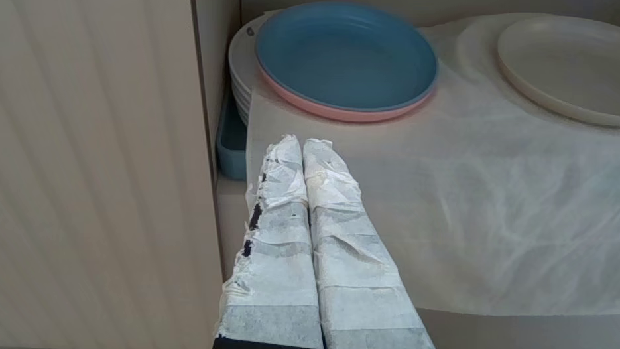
**Question:** Quick one: depth of the spot at (x=597, y=283)?
**Answer:** 50.9 centimeters

**Question:** Please report the distance between the lens and the spot at (x=46, y=156).
**Answer:** 34.3 centimeters

**Question:** What's nearer the camera in this picture, the spot at (x=609, y=154) or the spot at (x=526, y=340)?
**Answer:** the spot at (x=609, y=154)

**Question:** Of the spot at (x=538, y=244) and the spot at (x=20, y=162), which sits deeper in the scene?
**Answer:** the spot at (x=538, y=244)

**Question:** How far off is the spot at (x=290, y=117) from whoever took this picture?
**Answer:** 40.1 centimeters

**Question:** Distance between the spot at (x=538, y=244) and the spot at (x=290, y=117) please
**Answer:** 29.1 centimeters

